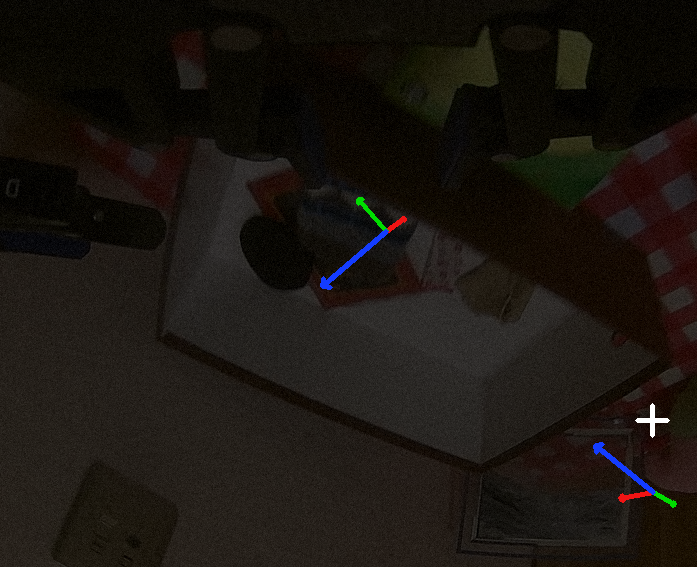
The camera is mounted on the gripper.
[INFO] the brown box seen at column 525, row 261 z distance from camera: 11 inches
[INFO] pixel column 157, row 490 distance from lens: 14 inches
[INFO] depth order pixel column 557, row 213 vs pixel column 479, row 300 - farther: pixel column 479, row 300
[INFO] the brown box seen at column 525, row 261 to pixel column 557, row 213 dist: 3 inches
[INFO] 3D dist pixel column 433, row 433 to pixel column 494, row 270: 7 inches
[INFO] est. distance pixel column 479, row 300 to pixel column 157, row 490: 13 inches
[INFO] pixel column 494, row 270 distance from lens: 16 inches
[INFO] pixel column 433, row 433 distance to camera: 18 inches
